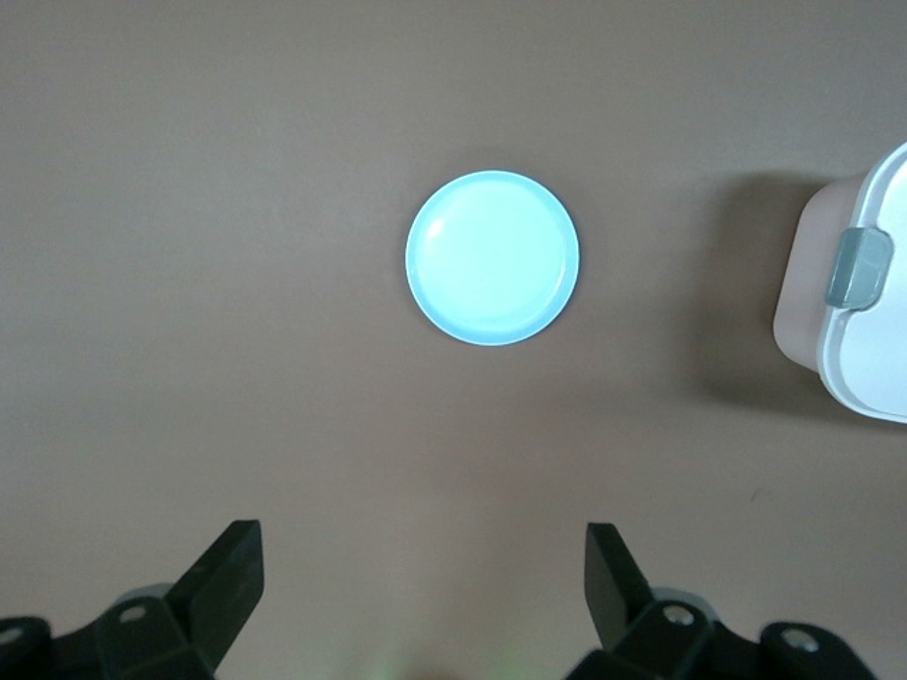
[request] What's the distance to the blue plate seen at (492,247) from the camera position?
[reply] It's about 60.0 cm away.
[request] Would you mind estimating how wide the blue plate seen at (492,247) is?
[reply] Around 18.6 cm, I'd say.
